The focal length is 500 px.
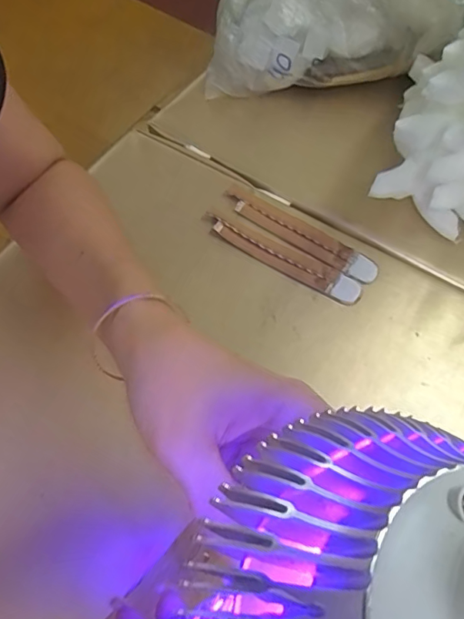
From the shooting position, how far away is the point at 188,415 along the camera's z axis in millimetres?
207

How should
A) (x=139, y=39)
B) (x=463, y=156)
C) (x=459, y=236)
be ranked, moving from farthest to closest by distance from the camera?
(x=139, y=39) → (x=459, y=236) → (x=463, y=156)

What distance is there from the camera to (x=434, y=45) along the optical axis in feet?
1.584

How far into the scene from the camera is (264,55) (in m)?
0.492

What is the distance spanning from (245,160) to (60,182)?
0.203m

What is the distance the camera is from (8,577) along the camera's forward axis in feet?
1.078

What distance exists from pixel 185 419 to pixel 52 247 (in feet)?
0.573

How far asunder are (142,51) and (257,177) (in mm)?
1341

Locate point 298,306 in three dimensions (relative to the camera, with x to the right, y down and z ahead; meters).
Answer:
(0.058, -0.003, 0.419)

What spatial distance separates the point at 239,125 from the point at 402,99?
172mm

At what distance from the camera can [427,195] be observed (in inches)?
17.48

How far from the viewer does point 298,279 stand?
425 mm

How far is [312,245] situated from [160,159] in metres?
0.174

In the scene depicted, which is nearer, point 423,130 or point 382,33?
point 423,130

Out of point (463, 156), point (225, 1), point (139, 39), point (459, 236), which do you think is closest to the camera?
point (463, 156)

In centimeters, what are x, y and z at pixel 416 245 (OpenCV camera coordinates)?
(17.3, -6.0, 45.1)

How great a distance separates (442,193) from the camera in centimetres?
42.3

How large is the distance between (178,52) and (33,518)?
1540mm

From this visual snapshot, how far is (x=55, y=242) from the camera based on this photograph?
324 mm

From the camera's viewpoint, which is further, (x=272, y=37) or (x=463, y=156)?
(x=272, y=37)

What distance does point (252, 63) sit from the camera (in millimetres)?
500

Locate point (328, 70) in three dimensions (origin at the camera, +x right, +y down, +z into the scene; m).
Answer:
(0.101, -0.247, 0.501)
